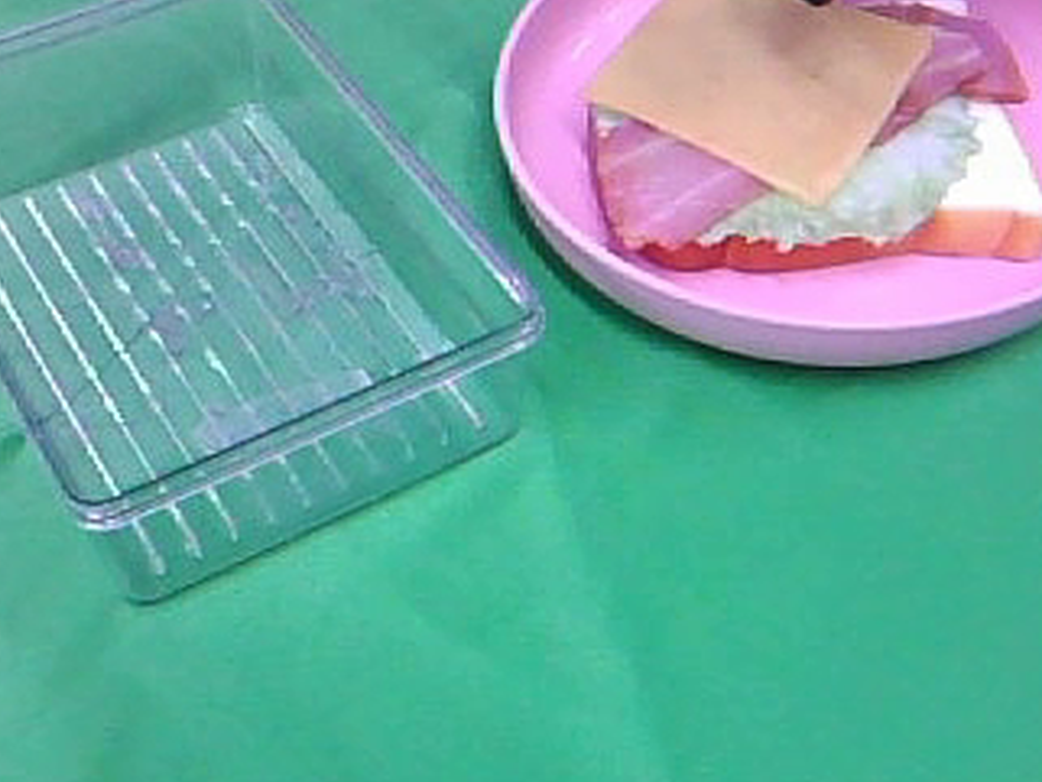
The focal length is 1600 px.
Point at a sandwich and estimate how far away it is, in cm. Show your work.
Pixel: (774, 131)
Opposite edges: (589, 120), (1014, 120)
Span in the image = 1014 − 589 = 425 px
Physical span ≈ 13.4 cm
Depth = focal length × physical span / span in the image = 1600 × 13.4 / 425 = 50.4 cm
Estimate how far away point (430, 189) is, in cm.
45.5
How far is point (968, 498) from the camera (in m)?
0.444
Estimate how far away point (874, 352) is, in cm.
45.6
